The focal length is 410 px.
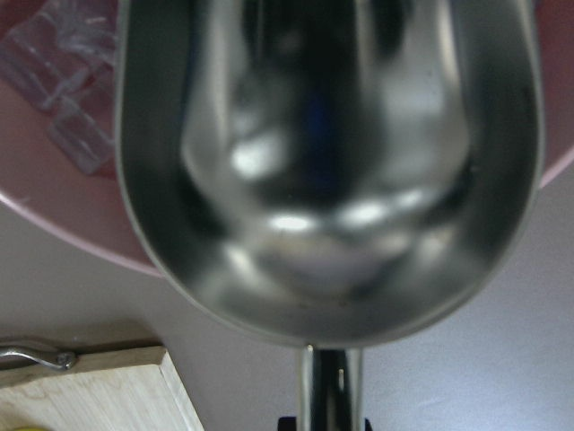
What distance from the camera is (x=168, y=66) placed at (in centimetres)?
11.2

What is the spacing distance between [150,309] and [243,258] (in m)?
0.175

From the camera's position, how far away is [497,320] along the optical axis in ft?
0.872

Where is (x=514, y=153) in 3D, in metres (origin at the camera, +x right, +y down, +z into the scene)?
(0.060, -0.016, 0.110)

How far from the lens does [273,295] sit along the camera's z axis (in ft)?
0.351

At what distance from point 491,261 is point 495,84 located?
4.8 centimetres

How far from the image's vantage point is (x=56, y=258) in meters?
0.241

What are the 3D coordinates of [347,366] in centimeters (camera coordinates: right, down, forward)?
(1.5, 3.8, 10.3)

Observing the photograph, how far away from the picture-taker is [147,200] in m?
0.106

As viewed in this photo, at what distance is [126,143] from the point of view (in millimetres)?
106

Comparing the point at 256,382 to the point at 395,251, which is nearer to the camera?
the point at 395,251

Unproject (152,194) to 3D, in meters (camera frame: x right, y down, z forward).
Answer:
(-0.035, -0.005, 0.107)

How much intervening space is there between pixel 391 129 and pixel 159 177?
6.5cm

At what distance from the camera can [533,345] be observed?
27.7 cm

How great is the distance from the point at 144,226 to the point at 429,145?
8.0cm

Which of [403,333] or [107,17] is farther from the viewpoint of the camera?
[107,17]

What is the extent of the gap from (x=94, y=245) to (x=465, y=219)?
0.104 m

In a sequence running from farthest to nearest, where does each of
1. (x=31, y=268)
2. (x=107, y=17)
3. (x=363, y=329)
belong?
(x=31, y=268) → (x=107, y=17) → (x=363, y=329)

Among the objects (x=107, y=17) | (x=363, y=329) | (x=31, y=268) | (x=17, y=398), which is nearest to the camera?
(x=363, y=329)

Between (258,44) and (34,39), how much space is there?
72 millimetres

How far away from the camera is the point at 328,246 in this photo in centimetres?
11.1

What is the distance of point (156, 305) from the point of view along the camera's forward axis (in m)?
0.259

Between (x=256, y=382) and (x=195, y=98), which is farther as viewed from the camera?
(x=256, y=382)
